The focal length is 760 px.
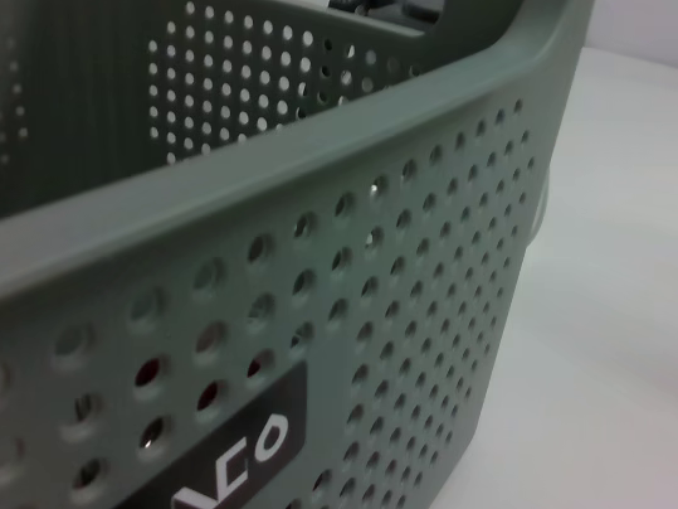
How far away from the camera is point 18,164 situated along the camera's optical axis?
352mm

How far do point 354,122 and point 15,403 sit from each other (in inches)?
2.20

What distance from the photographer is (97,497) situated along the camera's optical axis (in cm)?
9.8

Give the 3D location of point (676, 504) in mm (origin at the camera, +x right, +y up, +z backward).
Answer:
(115, -86, -269)

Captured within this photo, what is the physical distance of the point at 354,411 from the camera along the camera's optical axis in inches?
6.32

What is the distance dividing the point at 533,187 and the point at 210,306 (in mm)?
135

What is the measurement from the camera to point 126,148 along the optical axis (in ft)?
1.217

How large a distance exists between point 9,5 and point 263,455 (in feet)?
0.882

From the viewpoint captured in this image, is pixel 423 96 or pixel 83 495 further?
pixel 423 96

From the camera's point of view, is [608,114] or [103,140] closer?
[103,140]

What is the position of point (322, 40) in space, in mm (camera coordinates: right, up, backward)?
(-6, 83, -298)

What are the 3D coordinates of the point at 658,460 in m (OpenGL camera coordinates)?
(0.117, -0.075, -0.287)

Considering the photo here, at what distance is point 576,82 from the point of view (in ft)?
2.372

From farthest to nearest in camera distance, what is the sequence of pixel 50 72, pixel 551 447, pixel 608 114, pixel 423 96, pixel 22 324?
pixel 608 114
pixel 50 72
pixel 551 447
pixel 423 96
pixel 22 324

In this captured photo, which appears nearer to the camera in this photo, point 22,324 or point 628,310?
point 22,324

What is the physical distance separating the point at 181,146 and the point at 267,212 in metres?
0.267

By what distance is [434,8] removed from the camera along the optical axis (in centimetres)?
36.5

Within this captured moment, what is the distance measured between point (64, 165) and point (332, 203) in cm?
28.2

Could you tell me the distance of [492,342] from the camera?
0.781 feet

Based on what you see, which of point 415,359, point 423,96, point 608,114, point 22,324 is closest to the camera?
point 22,324

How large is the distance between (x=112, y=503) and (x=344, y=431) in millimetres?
61

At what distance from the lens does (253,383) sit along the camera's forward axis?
0.119 m

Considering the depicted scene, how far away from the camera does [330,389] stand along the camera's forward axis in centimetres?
14.2
